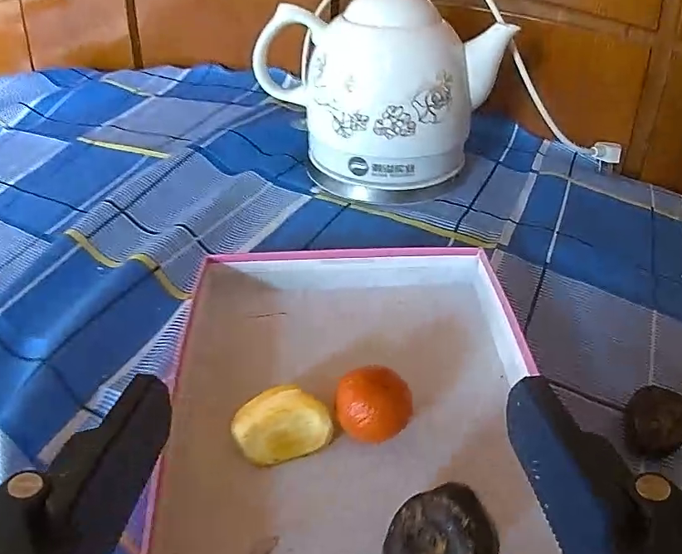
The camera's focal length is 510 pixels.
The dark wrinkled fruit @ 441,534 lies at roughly 7.3 in from the camera.
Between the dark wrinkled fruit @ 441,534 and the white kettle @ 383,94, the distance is 12.4 in.
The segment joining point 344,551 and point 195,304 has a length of 6.6 in.
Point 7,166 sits 20.1 in from the camera.
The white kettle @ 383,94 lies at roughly 15.0 in from the camera.
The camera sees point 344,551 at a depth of 8.3 in.
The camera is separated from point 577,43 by 18.1 in.
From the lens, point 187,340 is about 10.9 in away.
